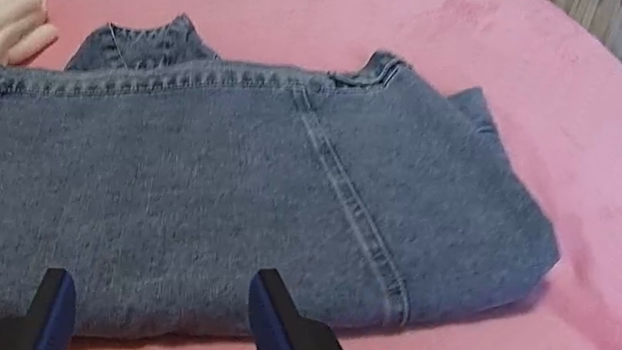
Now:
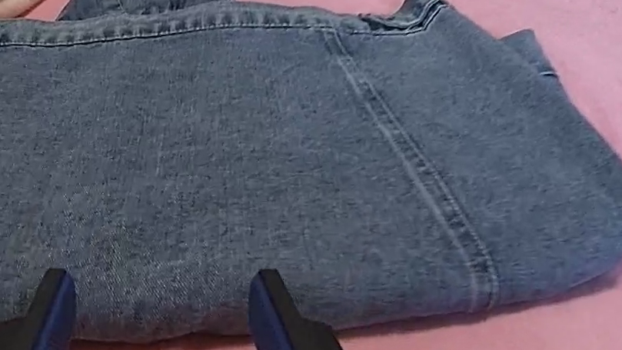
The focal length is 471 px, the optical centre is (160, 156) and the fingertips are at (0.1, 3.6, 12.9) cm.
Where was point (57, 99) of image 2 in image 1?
[66, 144]
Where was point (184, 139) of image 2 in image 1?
[169, 183]
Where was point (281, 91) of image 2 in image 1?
[250, 145]
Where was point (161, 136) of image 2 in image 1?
[151, 180]
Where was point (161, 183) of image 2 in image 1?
[149, 219]
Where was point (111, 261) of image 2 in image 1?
[111, 278]
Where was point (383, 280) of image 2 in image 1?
[312, 298]
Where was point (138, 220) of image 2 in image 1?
[131, 247]
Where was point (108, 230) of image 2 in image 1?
[108, 254]
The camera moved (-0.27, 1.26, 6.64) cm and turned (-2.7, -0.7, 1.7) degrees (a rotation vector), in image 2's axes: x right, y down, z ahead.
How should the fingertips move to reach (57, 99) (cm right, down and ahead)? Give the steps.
In image 1: (66, 144)
Lens distortion: small
Without the rotation = (66, 144) rotated by (2.7, 0.7, -1.7) degrees = (71, 125)
Disparity in y = 125 − 99 = 26 px
Pixels from centre = 125 − 156 = -31 px
Depth = (focal length × move down − pixels from centre × move ahead) / disparity = (471 × 1.26 − (-31) × 6.64) / 26 = (593.46 − (-205.84)) / 26 = 799.3 / 26 = 30.7 cm
Right of the camera ≈ -6.9 cm
Down from the camera ≈ -3.8 cm
Offset = (right, down, depth) − fingertips = (-6.9, -3.8, 30.7) − (0.1, 3.6, 12.9) = (-7.0, -7.4, 17.8) cm
Between the fingers? no
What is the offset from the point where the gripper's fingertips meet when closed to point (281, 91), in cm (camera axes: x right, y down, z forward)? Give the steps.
In image 1: (250, 145)
Lens distortion: small
Without the rotation = (250, 145) rotated by (2.7, 0.7, -1.7) degrees = (255, 120)
Disparity in y = 120 − 91 = 29 px
Pixels from centre = 120 − 156 = -36 px
Depth = (focal length × move down − pixels from centre × move ahead) / disparity = (471 × 1.26 − (-36) × 6.64) / 29 = (593.46 − (-239.04)) / 29 = 832.5 / 29 = 28.7 cm
Right of the camera ≈ 7.6 cm
Down from the camera ≈ -4.1 cm
Offset = (right, down, depth) − fingertips = (7.6, -4.1, 28.7) − (0.1, 3.6, 12.9) = (7.5, -7.7, 15.8) cm
Between the fingers? no
